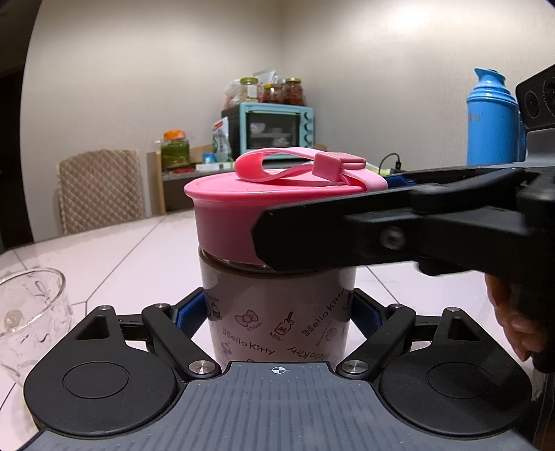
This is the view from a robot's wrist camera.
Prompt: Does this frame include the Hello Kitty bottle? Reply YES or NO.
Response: YES

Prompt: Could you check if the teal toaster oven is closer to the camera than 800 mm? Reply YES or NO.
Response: NO

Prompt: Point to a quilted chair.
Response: (x=101, y=187)

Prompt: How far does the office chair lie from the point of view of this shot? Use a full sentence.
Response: I can't tell, because I don't see any office chair.

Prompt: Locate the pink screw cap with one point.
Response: (x=225, y=222)

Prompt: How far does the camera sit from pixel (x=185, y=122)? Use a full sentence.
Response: The distance between the camera and pixel (x=185, y=122) comes out to 1220 mm.

